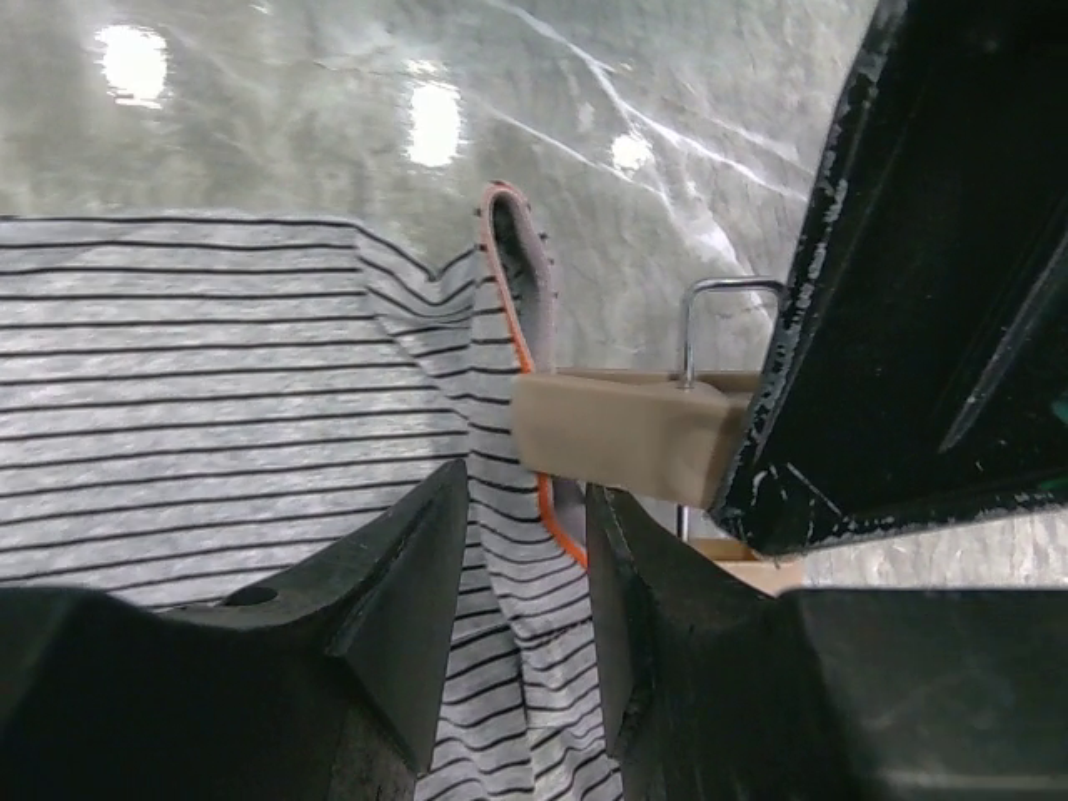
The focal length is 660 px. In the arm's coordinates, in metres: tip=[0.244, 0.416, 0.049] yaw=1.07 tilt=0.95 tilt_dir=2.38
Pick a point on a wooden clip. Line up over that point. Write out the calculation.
Wooden clip: pixel (618, 438)
Going straight down, the gripper lands at: (522, 478)
Error right in the image ≈ 0.009 m
Error up in the image ≈ 0.010 m
Image right, in the arm's axes = (cos(yaw), sin(yaw)) = (cos(1.07), sin(1.07)) = (0.480, 0.877)
Image up, in the arm's axes = (-sin(yaw), cos(yaw)) = (-0.877, 0.480)
Move = error right · image right + error up · image up = 0.009 · (0.480, 0.877) + 0.010 · (-0.877, 0.480) = (-0.004, 0.013) m
Target = tip + move = (0.244, 0.416) + (-0.004, 0.013) = (0.240, 0.429) m
Distance to move = √((-0.004)² + 0.013²) = 0.014 m
Lined up before the move (within 0.02 m)? 0.014 < 0.02, so yes
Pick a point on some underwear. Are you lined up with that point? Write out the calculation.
Underwear: pixel (518, 568)
Going straight down, the gripper lands at: (522, 478)
Error right in the image ≈ 0.004 m
Error up in the image ≈ -0.024 m
Image right, in the arm's axes = (cos(yaw), sin(yaw)) = (cos(1.07), sin(1.07)) = (0.480, 0.877)
Image up, in the arm's axes = (-sin(yaw), cos(yaw)) = (-0.877, 0.480)
Move = error right · image right + error up · image up = 0.004 · (0.480, 0.877) + (-0.024) · (-0.877, 0.480) = (0.023, -0.008) m
Target = tip + move = (0.244, 0.416) + (0.023, -0.008) = (0.267, 0.408) m
Distance to move = √(0.023² + (-0.008)²) = 0.024 m
Lined up (within 0.02 m)? 0.024 ≥ 0.02, so no
